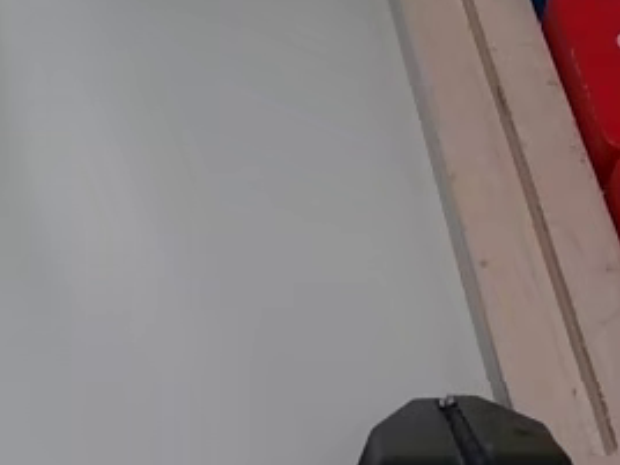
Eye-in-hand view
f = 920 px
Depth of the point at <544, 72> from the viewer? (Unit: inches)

About 5.1 in

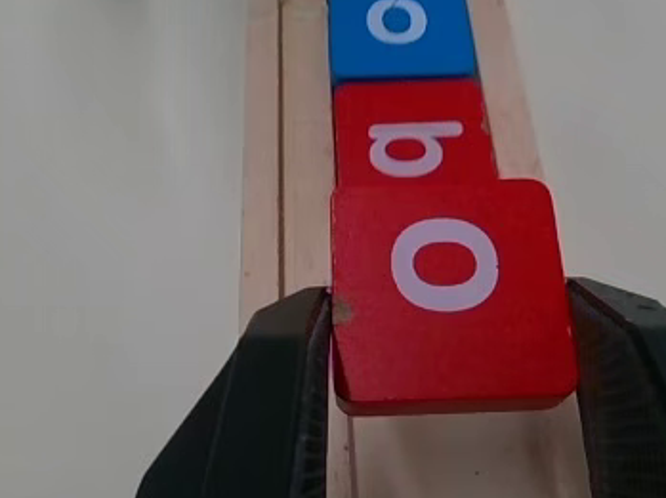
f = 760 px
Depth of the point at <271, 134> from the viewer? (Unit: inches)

About 6.8 in

